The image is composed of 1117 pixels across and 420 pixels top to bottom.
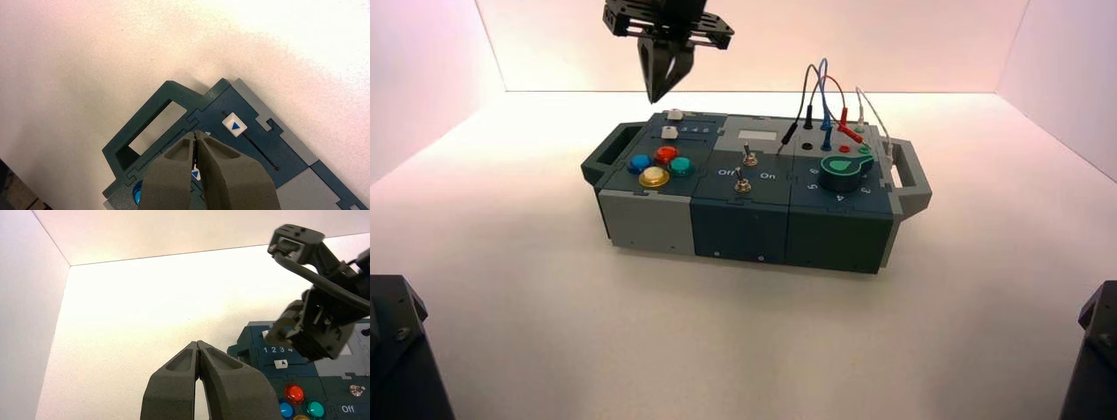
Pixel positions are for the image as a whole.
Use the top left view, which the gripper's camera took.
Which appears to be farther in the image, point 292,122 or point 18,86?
point 18,86

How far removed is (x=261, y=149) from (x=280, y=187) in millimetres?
40

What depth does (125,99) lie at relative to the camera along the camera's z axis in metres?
0.301

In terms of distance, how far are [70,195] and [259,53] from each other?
41.7 cm

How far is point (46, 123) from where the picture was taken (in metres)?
0.350

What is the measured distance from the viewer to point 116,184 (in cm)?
21.9

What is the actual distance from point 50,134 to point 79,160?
7.9 cm

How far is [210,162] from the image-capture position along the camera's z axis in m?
0.093

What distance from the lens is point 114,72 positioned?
0.301 metres

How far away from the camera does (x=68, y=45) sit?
1.045 feet

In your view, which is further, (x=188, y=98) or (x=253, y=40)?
(x=253, y=40)

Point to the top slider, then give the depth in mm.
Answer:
(234,125), 173 mm

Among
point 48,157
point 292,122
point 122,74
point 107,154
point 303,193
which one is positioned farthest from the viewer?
point 48,157

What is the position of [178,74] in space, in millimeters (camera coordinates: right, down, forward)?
(-9, -43, 275)

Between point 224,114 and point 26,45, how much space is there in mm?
389

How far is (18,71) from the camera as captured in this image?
0.353 metres

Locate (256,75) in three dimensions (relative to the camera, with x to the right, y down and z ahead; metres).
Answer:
(0.097, -0.039, 0.248)

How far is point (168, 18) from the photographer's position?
0.269 metres
